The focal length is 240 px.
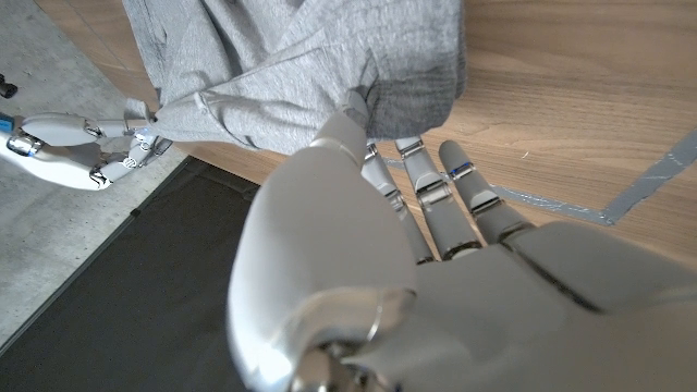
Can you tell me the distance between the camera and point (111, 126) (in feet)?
1.073

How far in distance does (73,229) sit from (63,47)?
1.623 ft

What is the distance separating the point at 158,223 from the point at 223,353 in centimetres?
50.7

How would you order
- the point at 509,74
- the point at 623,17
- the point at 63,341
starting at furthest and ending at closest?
1. the point at 63,341
2. the point at 509,74
3. the point at 623,17

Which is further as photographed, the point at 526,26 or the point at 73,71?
the point at 73,71

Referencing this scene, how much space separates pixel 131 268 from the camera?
715 mm

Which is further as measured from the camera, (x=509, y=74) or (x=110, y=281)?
(x=110, y=281)

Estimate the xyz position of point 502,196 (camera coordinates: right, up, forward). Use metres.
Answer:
(0.205, 0.014, 0.323)

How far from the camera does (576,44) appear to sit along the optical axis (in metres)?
0.181

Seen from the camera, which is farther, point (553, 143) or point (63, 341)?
point (63, 341)

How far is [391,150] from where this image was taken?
14.21 inches

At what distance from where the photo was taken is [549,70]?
0.201m

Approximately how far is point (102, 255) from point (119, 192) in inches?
8.17

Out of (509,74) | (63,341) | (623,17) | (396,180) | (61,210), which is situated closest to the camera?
(623,17)

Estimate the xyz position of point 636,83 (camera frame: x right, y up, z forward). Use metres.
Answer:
(0.215, 0.085, 0.181)

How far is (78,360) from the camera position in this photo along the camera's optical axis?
0.592 m

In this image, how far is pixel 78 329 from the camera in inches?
25.23

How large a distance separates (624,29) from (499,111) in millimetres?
90

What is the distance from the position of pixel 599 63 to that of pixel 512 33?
0.066 m

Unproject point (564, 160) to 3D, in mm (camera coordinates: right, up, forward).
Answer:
(221, 44, 248)

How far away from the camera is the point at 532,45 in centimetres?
19.4

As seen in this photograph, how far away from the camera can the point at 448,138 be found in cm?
29.8

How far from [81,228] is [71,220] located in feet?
0.111
